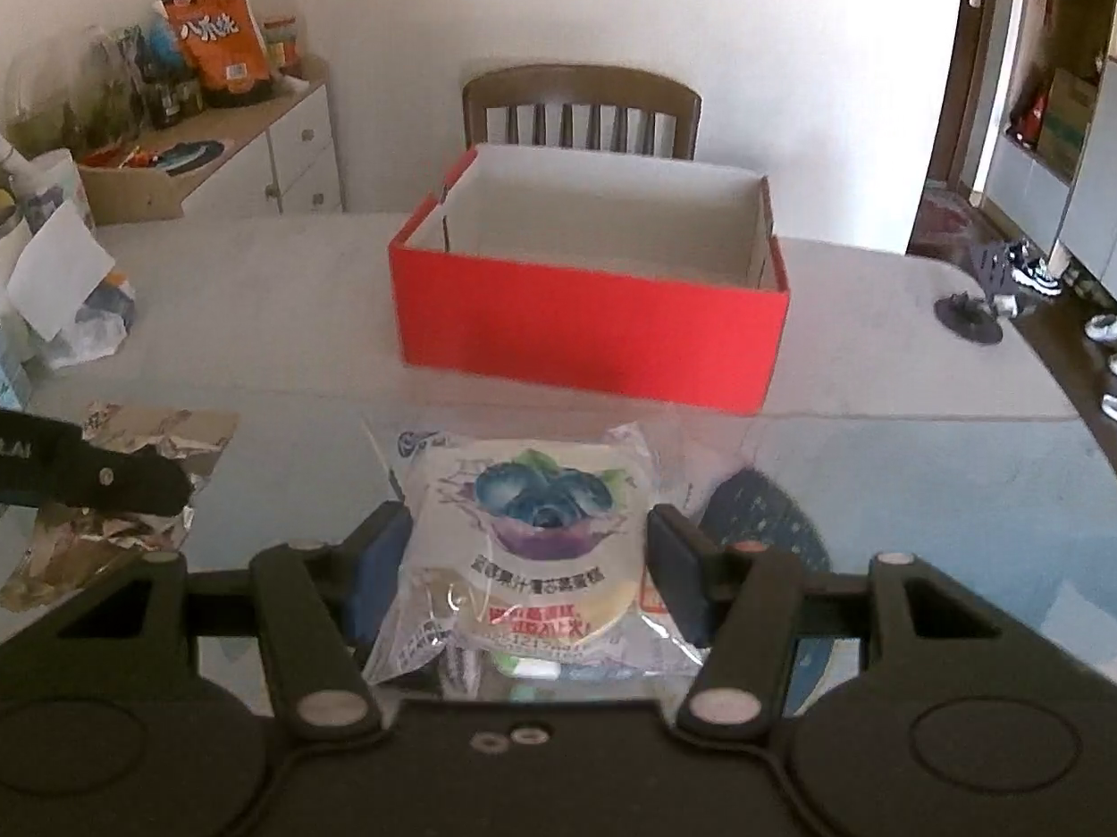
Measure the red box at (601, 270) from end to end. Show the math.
Actual size: about 27.9 cm
Edges: (393, 239), (788, 299)
Apparent size = sqrt((788 - 393)^2 + (299 - 239)^2) = 400 px
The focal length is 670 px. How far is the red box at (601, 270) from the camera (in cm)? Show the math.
Depth = focal length * actual size / apparent size = 670 * 27.9 / 400 = 46.7 cm
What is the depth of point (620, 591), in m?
0.121
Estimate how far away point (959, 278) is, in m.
0.645
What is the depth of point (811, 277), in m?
0.634
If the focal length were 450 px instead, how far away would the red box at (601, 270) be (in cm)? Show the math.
Depth = focal length * actual size / apparent size = 450 * 27.9 / 400 = 31.4 cm
